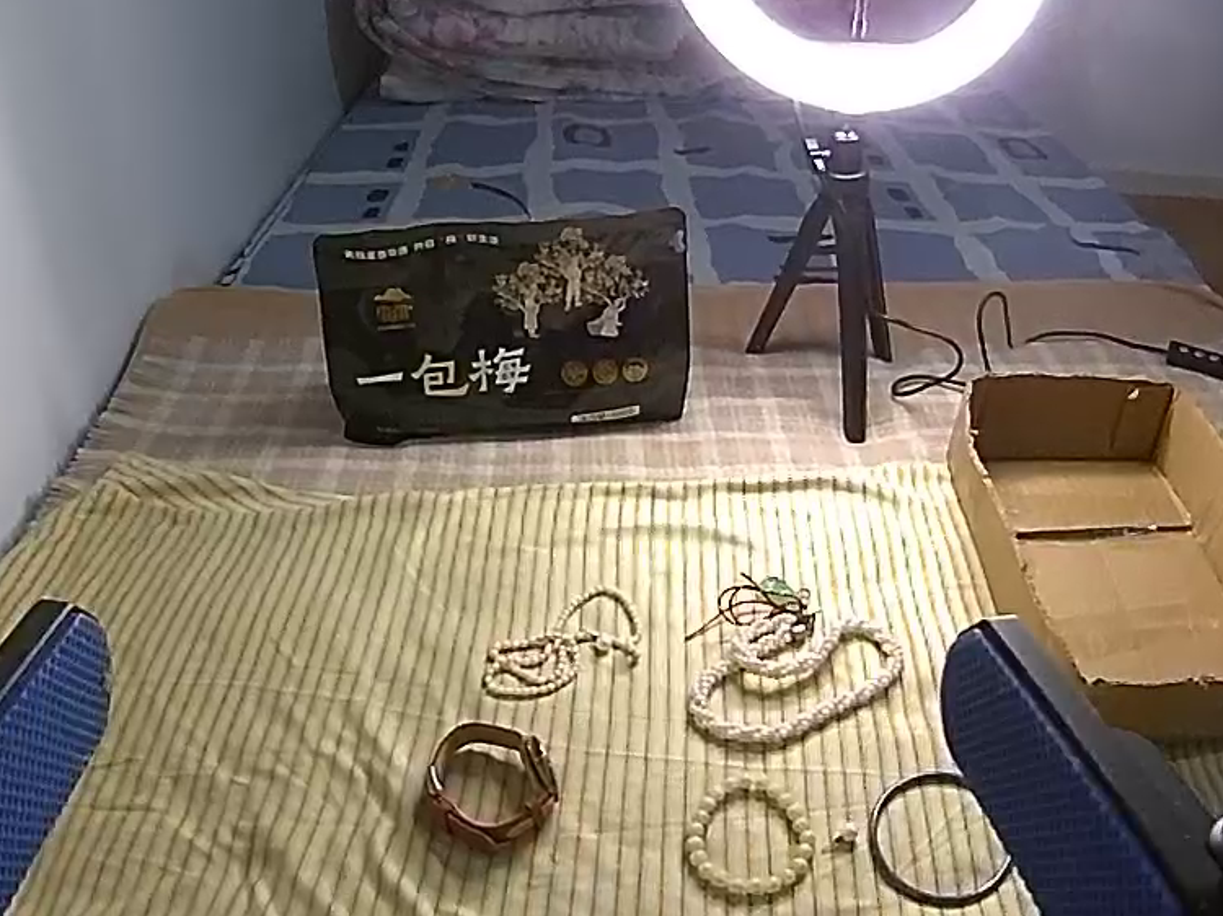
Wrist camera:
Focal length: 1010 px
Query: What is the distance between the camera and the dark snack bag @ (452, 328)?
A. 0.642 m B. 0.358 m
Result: A
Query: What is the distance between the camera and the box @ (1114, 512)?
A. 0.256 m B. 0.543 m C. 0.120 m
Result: B
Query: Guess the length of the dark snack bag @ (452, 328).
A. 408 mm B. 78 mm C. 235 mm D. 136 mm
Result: C
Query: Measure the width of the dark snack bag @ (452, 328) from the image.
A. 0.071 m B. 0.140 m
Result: B
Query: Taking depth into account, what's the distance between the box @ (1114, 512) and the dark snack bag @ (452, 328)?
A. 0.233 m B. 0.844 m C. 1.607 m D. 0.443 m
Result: D
